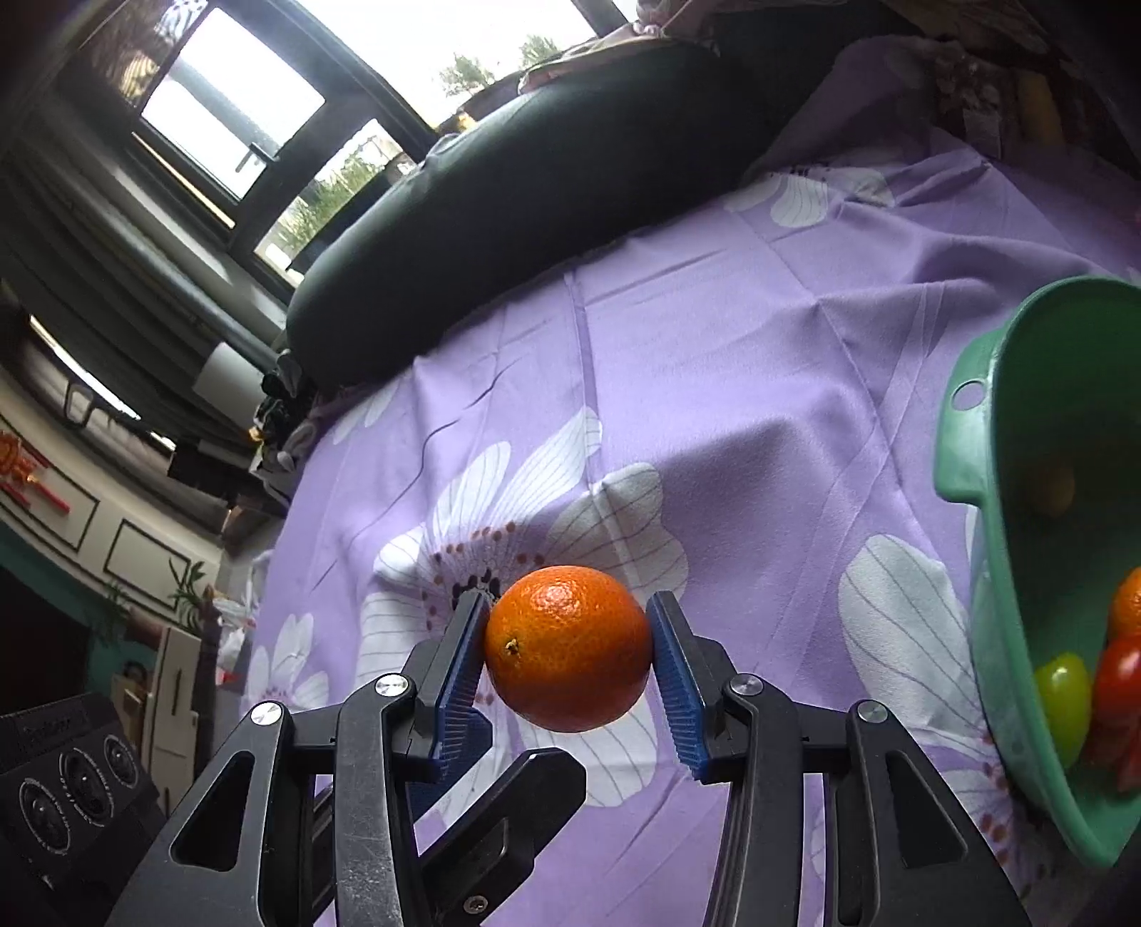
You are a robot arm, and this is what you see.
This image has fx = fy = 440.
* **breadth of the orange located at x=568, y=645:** 4.1 cm
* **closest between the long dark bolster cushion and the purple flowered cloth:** The purple flowered cloth
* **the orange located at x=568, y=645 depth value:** 9.4 cm
